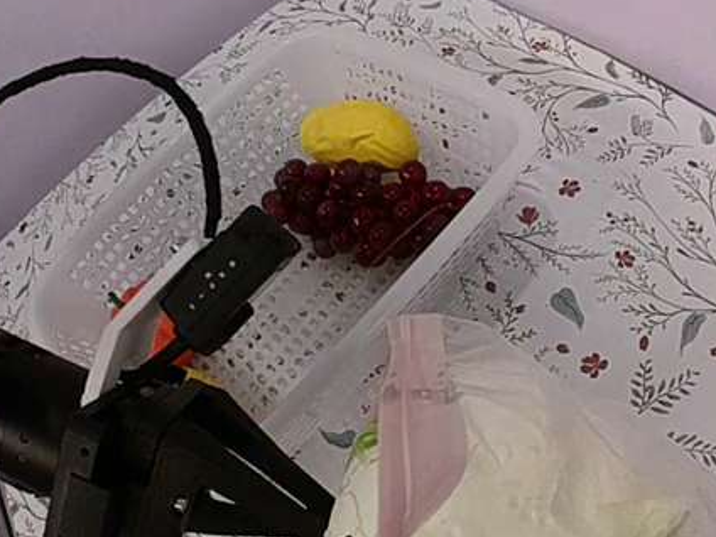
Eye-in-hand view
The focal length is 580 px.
direct distance the spot at 142,228–the spot at 120,274 (mm): 43
the spot at 434,282 vs the spot at 649,4 farther: spot at 649,4
the spot at 537,232 range from camera (mm): 407
the spot at 198,206 range from camera (mm): 486
line length the spot at 649,4 to the spot at 537,232 (mm): 219
the spot at 120,274 distance from lens (mm): 456
the spot at 135,203 z distance from camera (mm): 441
